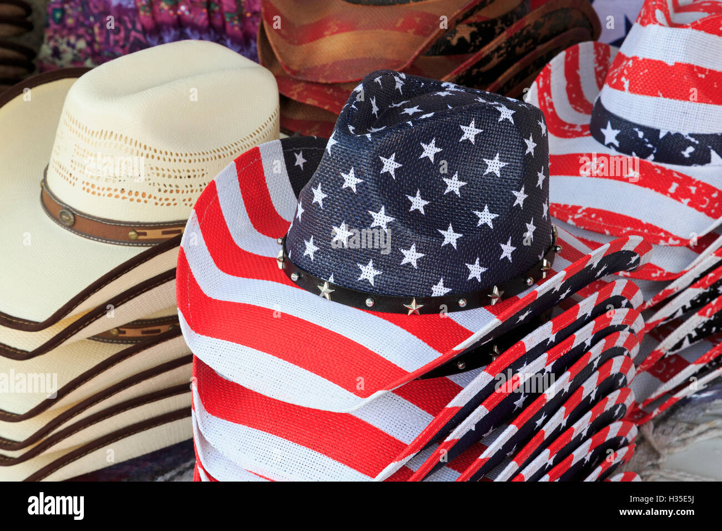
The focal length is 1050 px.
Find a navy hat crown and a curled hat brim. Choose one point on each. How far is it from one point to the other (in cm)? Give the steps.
Navy hat crown: at (425, 192), depth ≈ 73.2 cm
Curled hat brim: at (314, 325), depth ≈ 74.9 cm
Offset across the image ≈ 12.2 cm
Depth offset = 74.9 - 73.2 = 1.7 cm
Total distance = sqrt(offset across the image^2 + depth offset^2) = sqrt(12.2^2 + 1.7^2) = 12.3 cm
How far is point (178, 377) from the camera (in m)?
0.991
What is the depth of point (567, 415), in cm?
77.2
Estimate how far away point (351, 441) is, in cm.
73.2
